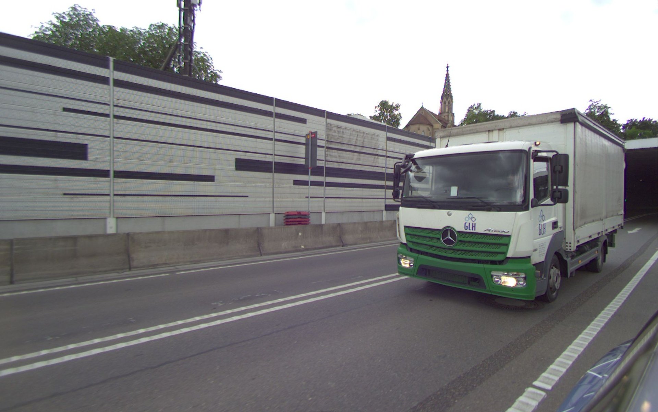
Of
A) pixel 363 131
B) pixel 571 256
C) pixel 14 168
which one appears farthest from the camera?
pixel 363 131

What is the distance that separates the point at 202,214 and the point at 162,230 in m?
1.23

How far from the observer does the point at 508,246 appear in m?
4.86

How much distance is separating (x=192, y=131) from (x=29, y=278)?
5.30 m

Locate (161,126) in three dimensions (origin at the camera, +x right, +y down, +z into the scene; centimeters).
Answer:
(-464, -206, 967)

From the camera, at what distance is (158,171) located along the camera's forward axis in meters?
9.66

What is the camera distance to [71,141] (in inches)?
329

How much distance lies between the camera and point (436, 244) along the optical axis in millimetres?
5725

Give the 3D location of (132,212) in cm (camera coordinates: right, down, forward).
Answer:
(-525, 27, 927)

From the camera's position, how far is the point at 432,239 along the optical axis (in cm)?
576

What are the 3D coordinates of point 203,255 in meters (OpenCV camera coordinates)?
(-3.23, 1.38, 9.07)

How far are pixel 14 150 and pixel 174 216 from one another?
379 centimetres

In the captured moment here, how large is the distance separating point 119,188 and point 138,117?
1925mm

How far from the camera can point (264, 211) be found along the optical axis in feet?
39.4

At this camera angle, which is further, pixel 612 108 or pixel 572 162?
pixel 612 108

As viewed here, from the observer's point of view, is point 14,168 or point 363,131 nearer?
point 14,168

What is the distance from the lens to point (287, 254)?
34.0 ft

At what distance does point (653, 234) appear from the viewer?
1636cm

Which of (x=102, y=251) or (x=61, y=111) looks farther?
(x=61, y=111)

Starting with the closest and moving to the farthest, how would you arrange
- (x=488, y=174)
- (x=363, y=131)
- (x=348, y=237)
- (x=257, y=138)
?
1. (x=488, y=174)
2. (x=257, y=138)
3. (x=348, y=237)
4. (x=363, y=131)

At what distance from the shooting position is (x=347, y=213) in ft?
48.8

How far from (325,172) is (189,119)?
5.66m

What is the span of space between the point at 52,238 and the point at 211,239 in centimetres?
342
